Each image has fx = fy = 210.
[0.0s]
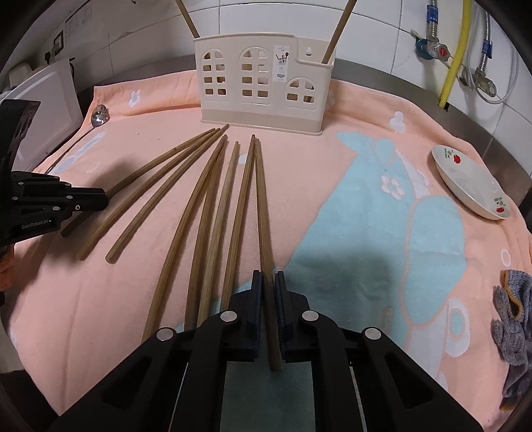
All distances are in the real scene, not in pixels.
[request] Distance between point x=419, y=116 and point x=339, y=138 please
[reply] 189 millimetres
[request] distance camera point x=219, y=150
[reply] 223 millimetres
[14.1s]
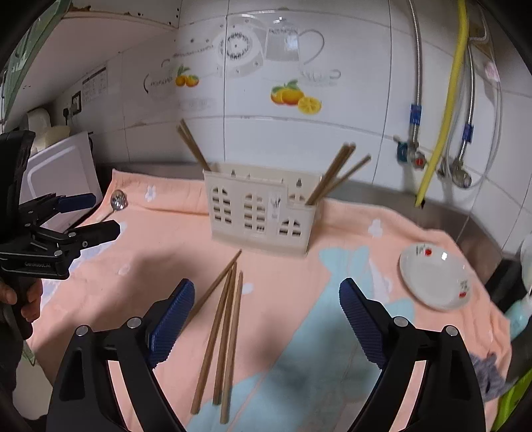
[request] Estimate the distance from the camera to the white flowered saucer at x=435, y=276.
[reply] 305 millimetres
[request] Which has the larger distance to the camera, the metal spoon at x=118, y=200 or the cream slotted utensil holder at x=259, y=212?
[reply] The metal spoon
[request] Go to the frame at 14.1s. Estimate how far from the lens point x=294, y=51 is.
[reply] 279 millimetres
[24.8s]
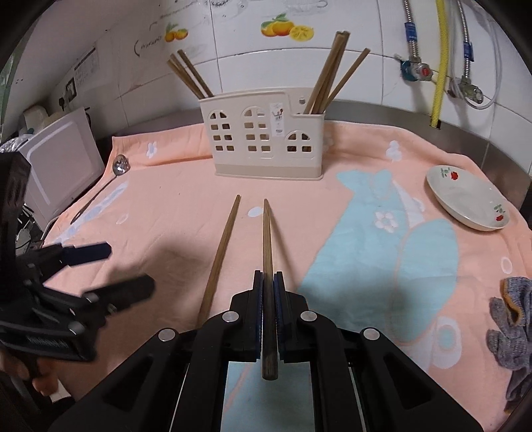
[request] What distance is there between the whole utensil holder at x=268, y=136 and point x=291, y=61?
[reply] 186 millimetres
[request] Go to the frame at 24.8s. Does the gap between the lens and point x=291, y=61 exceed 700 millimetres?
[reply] No
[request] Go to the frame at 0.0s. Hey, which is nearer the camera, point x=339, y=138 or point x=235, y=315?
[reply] Point x=235, y=315
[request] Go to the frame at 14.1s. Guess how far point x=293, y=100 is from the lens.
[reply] 340 millimetres
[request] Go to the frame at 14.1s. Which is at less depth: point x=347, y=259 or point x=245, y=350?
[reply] Point x=245, y=350
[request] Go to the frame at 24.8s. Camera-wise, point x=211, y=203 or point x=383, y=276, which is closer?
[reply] Point x=383, y=276
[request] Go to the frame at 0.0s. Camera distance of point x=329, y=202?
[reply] 179 millimetres
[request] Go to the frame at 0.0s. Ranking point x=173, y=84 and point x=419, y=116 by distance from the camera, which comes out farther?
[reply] Point x=173, y=84
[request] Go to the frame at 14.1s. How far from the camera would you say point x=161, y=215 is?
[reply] 465 millimetres
